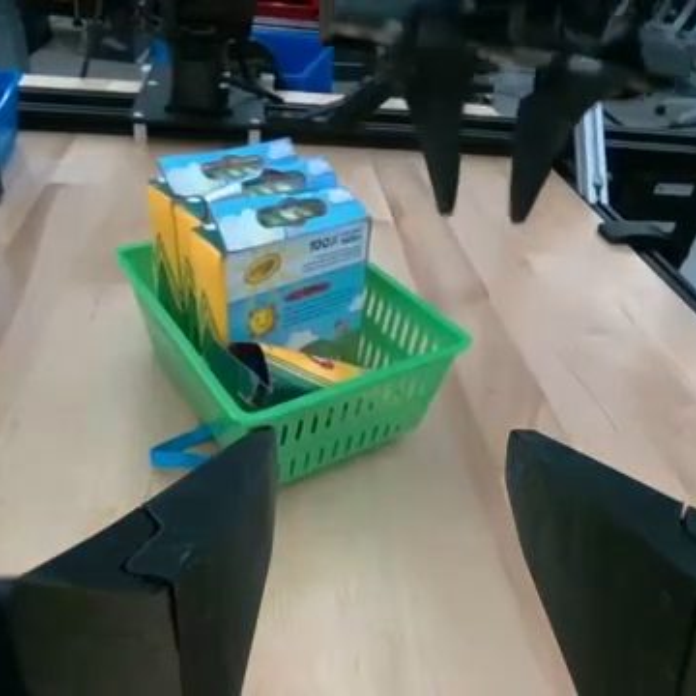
Along the gripper's pointing direction, would the green basket seen at (362, 412) lie beyond a 6 centimetres advance? Answer yes or no.
yes
Verify: TCP axis passes within 2.8 centimetres of the green basket seen at (362, 412). Answer yes or no.
no
